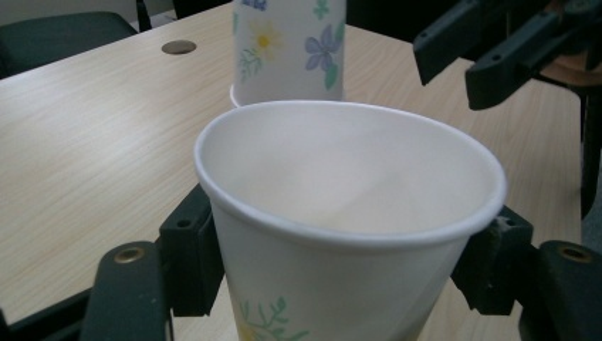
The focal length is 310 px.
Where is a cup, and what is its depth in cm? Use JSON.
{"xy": [288, 31], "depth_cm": 14.3}
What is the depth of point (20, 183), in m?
0.257
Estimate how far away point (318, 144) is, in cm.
9.2
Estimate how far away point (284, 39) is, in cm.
14.5
